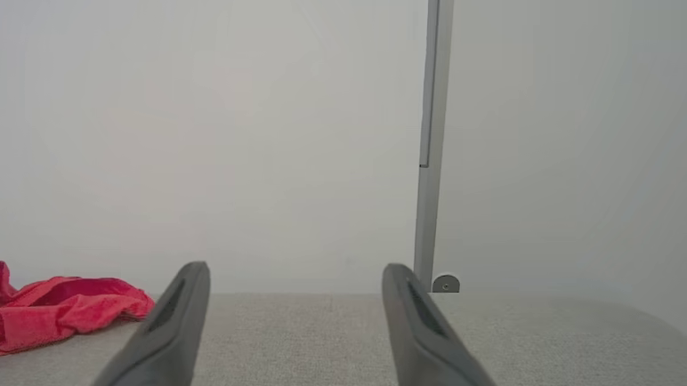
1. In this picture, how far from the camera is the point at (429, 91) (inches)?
~23.1 inches.
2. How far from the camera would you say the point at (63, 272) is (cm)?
~64.7 centimeters.
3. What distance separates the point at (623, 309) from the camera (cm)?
~47.6 centimeters.
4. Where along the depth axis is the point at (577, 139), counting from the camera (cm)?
~63.4 centimeters.
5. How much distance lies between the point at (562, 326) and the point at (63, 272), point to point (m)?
~0.685 meters.
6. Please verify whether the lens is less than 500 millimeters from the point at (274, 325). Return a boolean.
True
